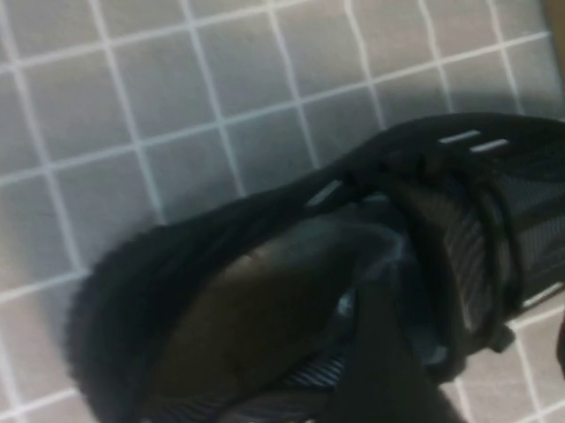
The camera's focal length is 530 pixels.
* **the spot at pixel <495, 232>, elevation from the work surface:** 0.069 m
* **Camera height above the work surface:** 0.247 m
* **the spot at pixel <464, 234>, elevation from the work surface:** 0.073 m
